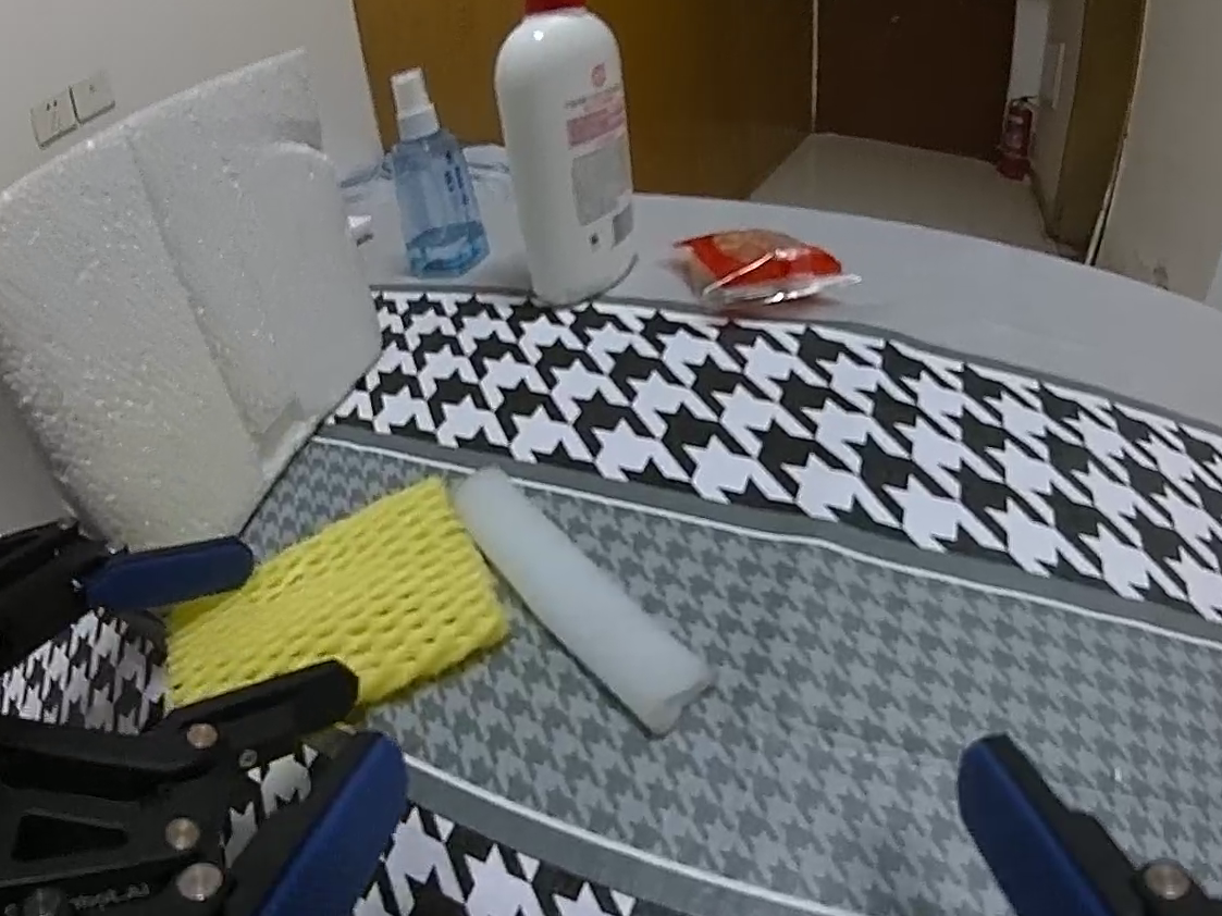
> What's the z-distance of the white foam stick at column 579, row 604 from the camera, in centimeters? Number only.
18.2
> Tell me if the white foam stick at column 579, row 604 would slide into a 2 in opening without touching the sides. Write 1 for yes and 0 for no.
1
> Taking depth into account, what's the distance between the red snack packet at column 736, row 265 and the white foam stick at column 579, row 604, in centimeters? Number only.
19.0
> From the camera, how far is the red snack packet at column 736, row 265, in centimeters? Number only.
29.1
